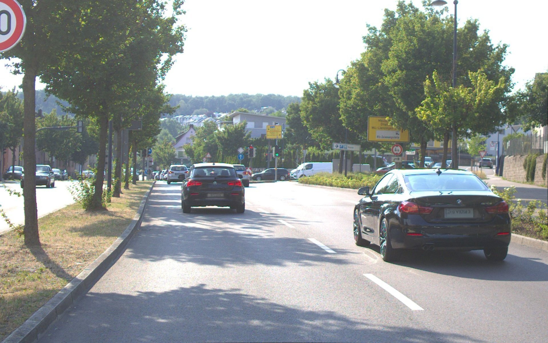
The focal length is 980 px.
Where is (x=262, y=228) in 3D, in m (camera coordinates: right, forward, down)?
(-0.21, 21.47, 1.33)

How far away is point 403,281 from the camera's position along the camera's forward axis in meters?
12.8

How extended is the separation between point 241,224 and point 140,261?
859 cm

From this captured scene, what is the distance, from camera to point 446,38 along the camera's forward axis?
119 feet

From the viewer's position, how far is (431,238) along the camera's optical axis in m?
13.4

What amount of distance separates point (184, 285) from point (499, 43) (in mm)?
26721

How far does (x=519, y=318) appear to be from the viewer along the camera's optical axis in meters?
9.46

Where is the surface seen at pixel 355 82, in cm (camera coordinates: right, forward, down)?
(476, 5607, -486)

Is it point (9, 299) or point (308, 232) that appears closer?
point (9, 299)

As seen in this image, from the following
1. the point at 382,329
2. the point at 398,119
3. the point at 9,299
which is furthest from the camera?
the point at 398,119

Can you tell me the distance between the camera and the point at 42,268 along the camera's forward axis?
12.2 metres

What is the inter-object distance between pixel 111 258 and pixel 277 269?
7.74 ft

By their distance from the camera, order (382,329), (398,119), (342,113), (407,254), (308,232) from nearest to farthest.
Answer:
(382,329), (407,254), (308,232), (398,119), (342,113)

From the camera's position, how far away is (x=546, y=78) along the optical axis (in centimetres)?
6468

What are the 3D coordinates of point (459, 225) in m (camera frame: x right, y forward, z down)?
(2.56, 13.41, 0.78)

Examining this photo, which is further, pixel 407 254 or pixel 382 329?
pixel 407 254

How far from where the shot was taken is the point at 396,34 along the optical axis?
4591cm

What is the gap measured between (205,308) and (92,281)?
1867 millimetres

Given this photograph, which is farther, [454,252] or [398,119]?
[398,119]

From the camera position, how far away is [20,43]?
9.72 meters

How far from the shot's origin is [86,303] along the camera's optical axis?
1020 cm

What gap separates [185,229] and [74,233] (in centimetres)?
376

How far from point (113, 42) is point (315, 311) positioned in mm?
7303
